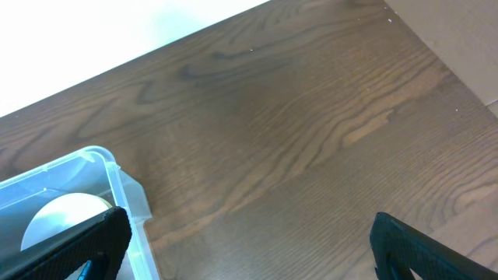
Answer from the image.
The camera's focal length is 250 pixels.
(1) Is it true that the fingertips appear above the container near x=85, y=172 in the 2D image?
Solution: no
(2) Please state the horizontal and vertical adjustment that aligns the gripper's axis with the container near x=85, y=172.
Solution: 21.0 cm left, 10.3 cm down
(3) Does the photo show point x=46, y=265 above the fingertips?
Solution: no
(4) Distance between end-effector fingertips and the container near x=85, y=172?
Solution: ~31.1 cm
